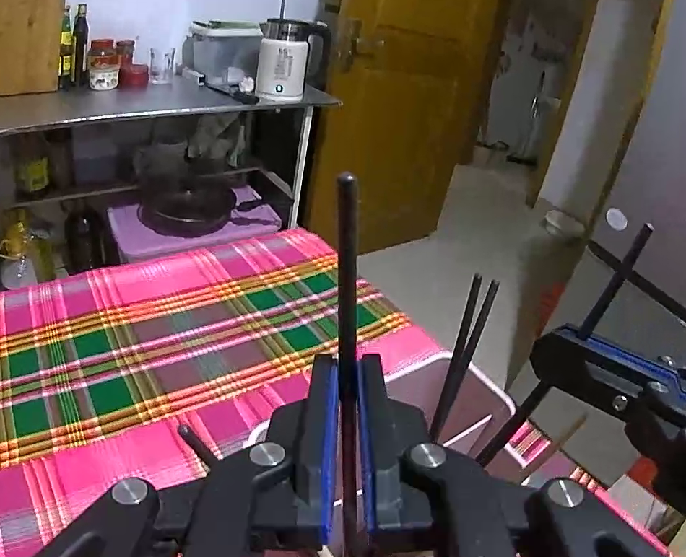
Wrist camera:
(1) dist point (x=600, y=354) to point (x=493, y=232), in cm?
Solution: 243.8 centimetres
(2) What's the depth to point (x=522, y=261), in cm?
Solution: 219.7 centimetres
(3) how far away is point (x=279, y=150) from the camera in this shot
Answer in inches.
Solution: 60.3 inches
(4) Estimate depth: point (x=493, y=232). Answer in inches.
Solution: 95.3 inches
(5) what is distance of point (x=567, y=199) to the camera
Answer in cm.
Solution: 270.8 centimetres
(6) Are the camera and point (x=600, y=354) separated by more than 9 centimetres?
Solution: yep
